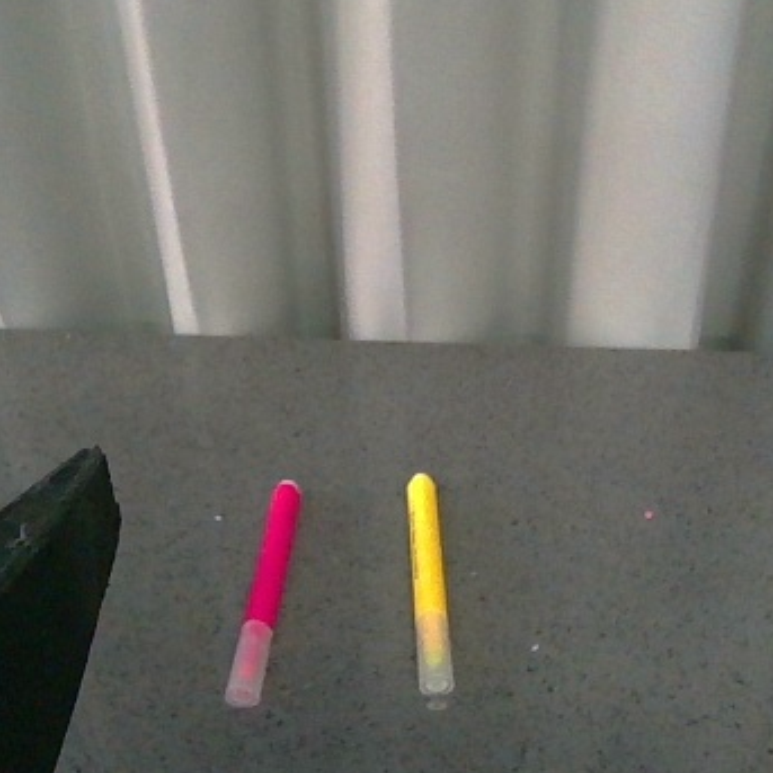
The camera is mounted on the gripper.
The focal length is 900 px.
In the camera picture, the jaws need to travel toward the pink pen by going down.
The pink pen lies to the gripper's left.
